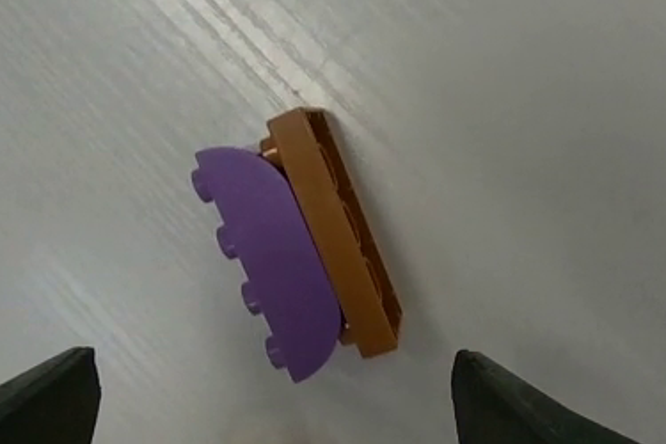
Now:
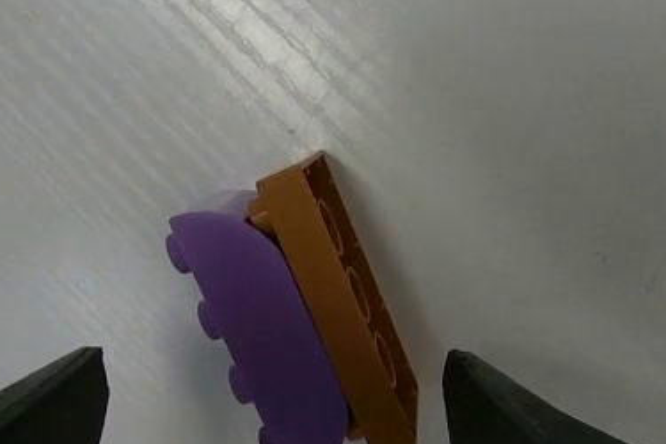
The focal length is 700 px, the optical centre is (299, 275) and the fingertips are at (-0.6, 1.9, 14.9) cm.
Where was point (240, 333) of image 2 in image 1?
[253, 252]
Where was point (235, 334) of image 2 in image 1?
[249, 253]
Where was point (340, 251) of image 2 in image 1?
[336, 187]
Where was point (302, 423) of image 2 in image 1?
[303, 330]
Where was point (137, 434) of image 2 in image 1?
[157, 361]
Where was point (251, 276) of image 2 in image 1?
[263, 201]
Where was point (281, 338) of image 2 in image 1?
[287, 255]
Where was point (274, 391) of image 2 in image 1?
[280, 303]
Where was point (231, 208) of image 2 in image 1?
[246, 147]
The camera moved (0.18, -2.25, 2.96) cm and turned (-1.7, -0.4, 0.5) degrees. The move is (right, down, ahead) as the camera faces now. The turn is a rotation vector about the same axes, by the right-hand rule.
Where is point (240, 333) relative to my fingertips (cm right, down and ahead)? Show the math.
In image 1: (253, 252)
Lens distortion: small
With the camera's turn undone = (253, 252) rotated by (1.7, 0.4, -0.5) degrees = (258, 232)
Disparity in y = 232 - 333 = -101 px
Pixels from centre = 232 - 275 = -43 px
Depth = (focal length * move down - pixels from centre * move ahead) / disparity = (700 * (-2.25) - (-43) * 2.96) / (-101) = (-1575 - (-127.28)) / (-101) = -1447.72 / (-101) = 14.3 cm
Right of the camera = (x - centre x) * depth / focal length = (240 - 299) * 14.3 / 700 = -1.2 cm
Down from the camera = (y - centre y) * depth / focal length = (333 - 275) * 14.3 / 700 = 1.2 cm
Offset = (right, down, depth) - fingertips = (-1.2, 1.2, 14.3) - (-0.6, 1.9, 14.9) = (-0.6, -0.7, -0.6) cm
Would the fingertips close on that exact spot? yes
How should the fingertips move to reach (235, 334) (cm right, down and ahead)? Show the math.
In image 1: (249, 253)
Lens distortion: small
With the camera's turn undone = (249, 253) rotated by (1.7, 0.4, -0.5) degrees = (254, 233)
Disparity in y = 233 - 334 = -101 px
Pixels from centre = 233 - 275 = -42 px
Depth = (focal length * move down - pixels from centre * move ahead) / disparity = (700 * (-2.25) - (-42) * 2.96) / (-101) = (-1575 - (-124.32)) / (-101) = -1450.68 / (-101) = 14.4 cm
Right of the camera = (x - centre x) * depth / focal length = (235 - 299) * 14.4 / 700 = -1.3 cm
Down from the camera = (y - centre y) * depth / focal length = (334 - 275) * 14.4 / 700 = 1.2 cm
Offset = (right, down, depth) - fingertips = (-1.3, 1.2, 14.4) - (-0.6, 1.9, 14.9) = (-0.7, -0.7, -0.5) cm
Would the fingertips close on that exact spot? yes
